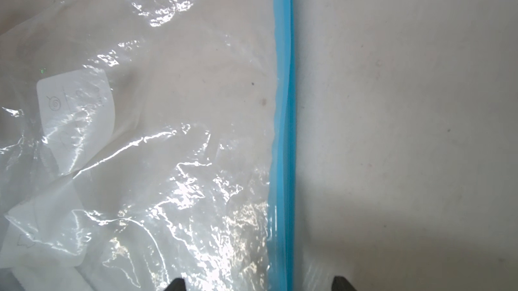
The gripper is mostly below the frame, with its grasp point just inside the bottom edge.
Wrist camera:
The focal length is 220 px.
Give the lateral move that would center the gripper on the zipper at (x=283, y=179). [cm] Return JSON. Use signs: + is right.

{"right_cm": 1.5}

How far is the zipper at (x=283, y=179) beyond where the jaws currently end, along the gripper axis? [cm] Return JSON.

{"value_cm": 4.2}

